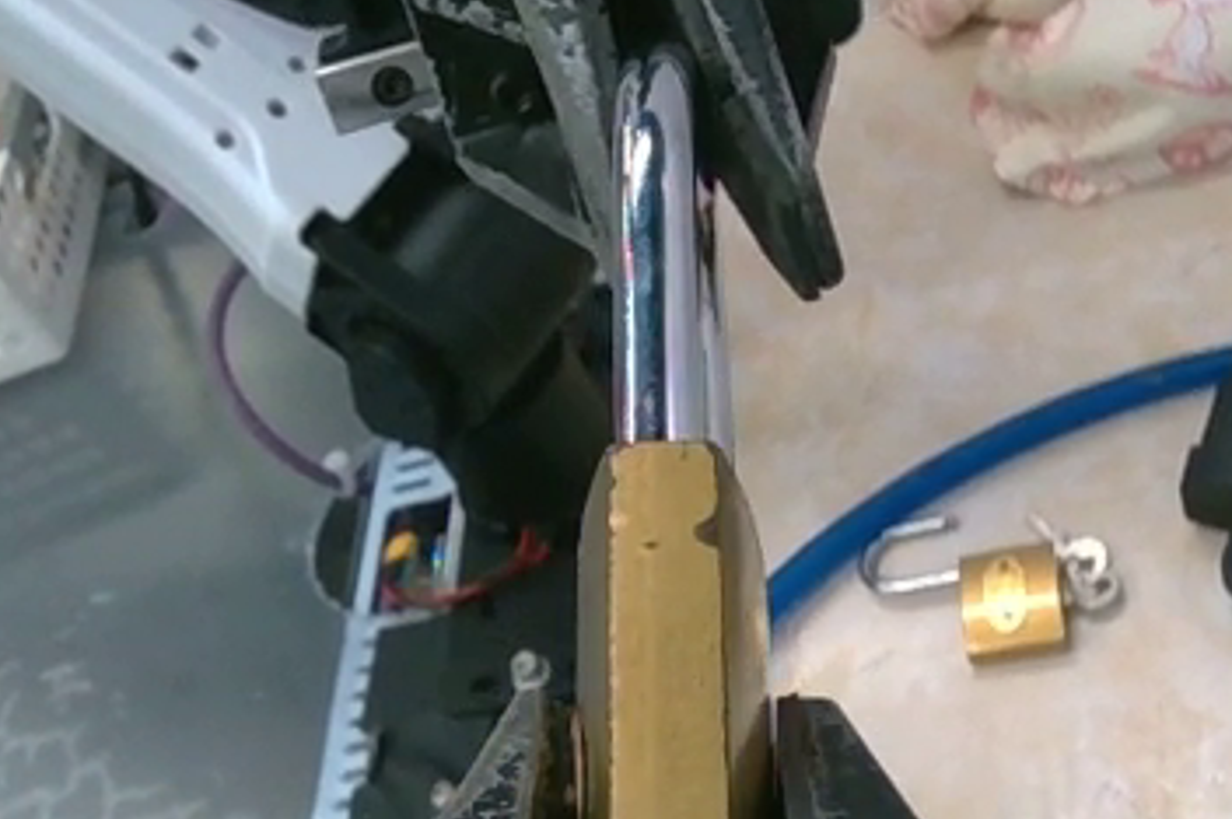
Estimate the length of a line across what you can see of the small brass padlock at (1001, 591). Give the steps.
Real span ≈ 8.0 cm
Edge pixels: (873, 591), (1121, 591)
Span in the image = 1121 - 873 = 248 px
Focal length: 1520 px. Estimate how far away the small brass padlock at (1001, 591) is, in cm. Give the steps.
Depth = focal length * real span / span in the image = 1520 * 8.0 / 248 = 49.0 cm
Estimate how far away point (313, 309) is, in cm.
46.7
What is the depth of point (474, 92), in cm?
19.9
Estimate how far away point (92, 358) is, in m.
0.730
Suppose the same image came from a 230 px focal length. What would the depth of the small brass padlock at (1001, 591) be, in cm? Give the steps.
Depth = focal length * real span / span in the image = 230 * 8.0 / 248 = 7.4 cm
